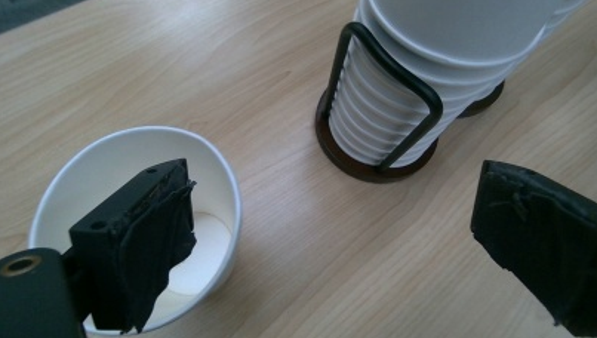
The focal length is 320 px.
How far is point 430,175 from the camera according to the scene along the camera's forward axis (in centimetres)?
27.2

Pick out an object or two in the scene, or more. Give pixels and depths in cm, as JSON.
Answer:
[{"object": "cup", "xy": [111, 168], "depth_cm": 17.0}]

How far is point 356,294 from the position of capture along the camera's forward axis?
0.756 ft

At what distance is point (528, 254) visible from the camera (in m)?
0.069

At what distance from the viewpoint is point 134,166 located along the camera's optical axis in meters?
0.177

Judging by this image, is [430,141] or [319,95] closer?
[430,141]

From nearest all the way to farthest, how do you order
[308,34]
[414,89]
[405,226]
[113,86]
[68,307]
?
1. [68,307]
2. [414,89]
3. [405,226]
4. [113,86]
5. [308,34]

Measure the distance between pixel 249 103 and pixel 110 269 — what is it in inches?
9.31

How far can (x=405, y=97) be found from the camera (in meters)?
0.175

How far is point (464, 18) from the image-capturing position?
0.130 metres

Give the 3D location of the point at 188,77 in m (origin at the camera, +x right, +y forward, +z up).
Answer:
(-0.101, 0.293, 0.084)

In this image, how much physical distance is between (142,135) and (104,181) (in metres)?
0.033

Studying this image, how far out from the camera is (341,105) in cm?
22.9

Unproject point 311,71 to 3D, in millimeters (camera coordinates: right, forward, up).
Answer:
(13, 306, 93)

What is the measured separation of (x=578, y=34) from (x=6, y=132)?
56.7 cm

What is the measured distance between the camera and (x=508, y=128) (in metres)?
0.297

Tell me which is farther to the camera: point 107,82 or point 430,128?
point 107,82

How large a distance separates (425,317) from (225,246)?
0.500ft
